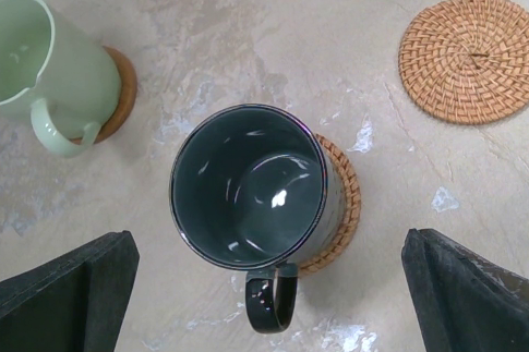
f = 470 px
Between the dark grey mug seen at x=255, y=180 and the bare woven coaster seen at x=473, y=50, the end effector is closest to the dark grey mug.
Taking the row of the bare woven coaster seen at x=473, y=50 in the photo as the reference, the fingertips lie below it.
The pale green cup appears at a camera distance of 312 mm.
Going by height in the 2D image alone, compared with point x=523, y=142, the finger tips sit lower.
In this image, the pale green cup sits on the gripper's left.
